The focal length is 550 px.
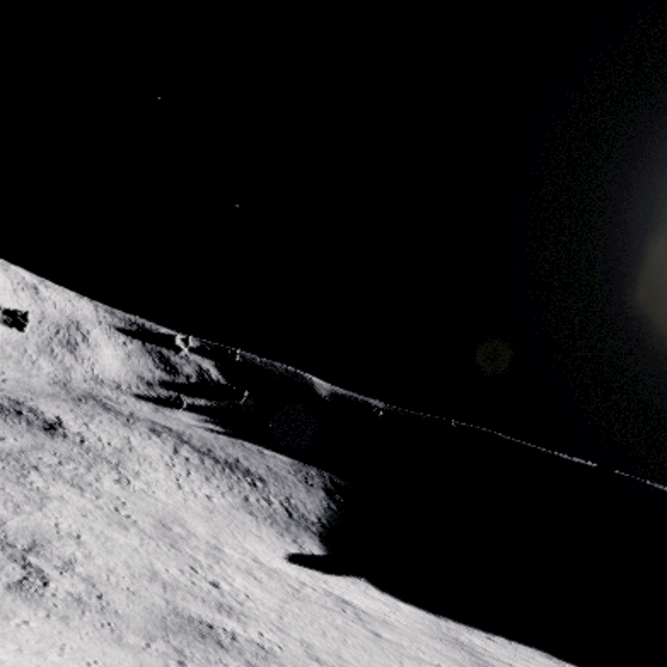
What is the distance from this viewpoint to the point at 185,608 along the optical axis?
2452cm

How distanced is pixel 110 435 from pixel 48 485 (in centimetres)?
2239

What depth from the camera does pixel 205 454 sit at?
68400 mm

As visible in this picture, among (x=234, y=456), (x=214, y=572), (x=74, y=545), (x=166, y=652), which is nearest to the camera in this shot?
(x=166, y=652)

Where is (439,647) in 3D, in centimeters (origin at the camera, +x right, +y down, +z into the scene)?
(701, 2086, 3345)

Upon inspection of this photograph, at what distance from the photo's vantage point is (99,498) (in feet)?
129

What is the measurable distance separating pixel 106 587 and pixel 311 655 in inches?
367

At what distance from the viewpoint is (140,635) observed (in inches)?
786

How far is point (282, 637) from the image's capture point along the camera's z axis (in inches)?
982

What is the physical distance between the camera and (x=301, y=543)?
54819 millimetres

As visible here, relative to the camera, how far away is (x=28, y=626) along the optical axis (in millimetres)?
17475

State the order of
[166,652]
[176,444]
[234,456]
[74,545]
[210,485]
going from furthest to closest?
[234,456] > [176,444] > [210,485] > [74,545] > [166,652]

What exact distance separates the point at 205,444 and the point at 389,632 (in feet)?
149

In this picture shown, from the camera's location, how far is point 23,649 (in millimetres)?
15343

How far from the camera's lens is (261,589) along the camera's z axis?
3230cm

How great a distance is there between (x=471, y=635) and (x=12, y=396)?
51668mm

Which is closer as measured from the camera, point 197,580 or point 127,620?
point 127,620

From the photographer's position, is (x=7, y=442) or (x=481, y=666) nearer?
(x=481, y=666)

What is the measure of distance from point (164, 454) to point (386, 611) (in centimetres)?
3131

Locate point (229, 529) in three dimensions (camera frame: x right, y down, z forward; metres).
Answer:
(-8.87, 17.60, 48.22)

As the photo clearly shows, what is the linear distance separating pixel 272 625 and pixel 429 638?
1493cm

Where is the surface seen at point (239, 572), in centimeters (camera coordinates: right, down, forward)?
(-580, 1544, 3452)

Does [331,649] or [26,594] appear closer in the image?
[26,594]
